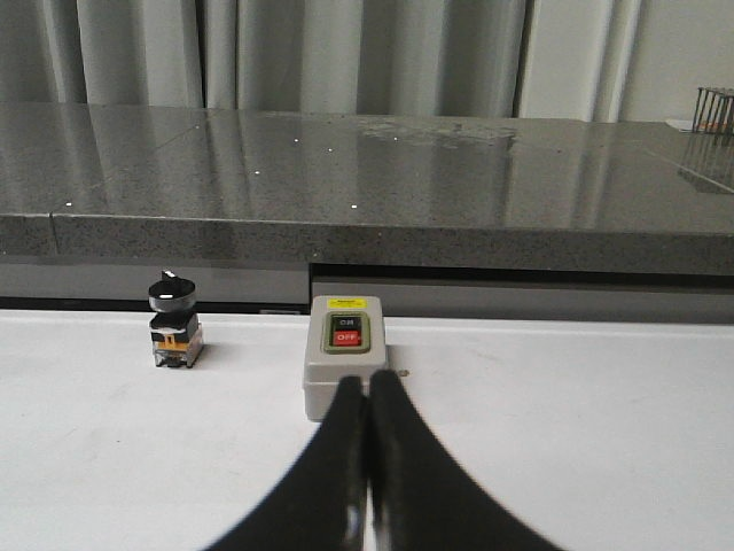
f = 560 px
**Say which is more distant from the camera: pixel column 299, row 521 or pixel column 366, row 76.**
pixel column 366, row 76

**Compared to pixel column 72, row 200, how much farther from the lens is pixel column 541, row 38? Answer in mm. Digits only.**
522

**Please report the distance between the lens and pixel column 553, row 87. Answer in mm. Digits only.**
1091

